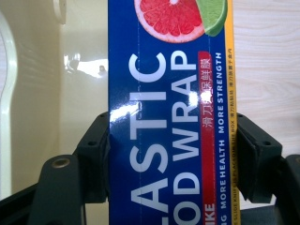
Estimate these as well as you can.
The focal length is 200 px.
Q: In three-dimensional space, how far apart are the box at pixel 171,122 and point 96,37?
A: About 0.314 meters
Q: Which one's further back, the box at pixel 171,122 or point 96,37?
A: Point 96,37
Q: Quick check: how far is point 177,82 from point 10,21?
A: About 0.199 meters
Q: What's the camera depth reading for point 177,82?
A: About 0.082 meters
Q: As seen in the photo, which lies farther from the camera: point 10,21 or point 154,105?
A: Point 10,21
